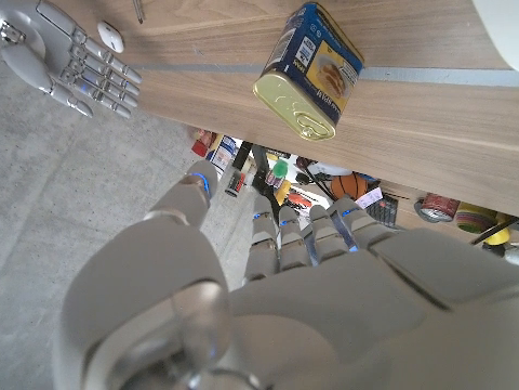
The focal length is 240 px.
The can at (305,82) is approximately 9.2 centimetres in width.
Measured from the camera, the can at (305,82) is 23.6 centimetres away.
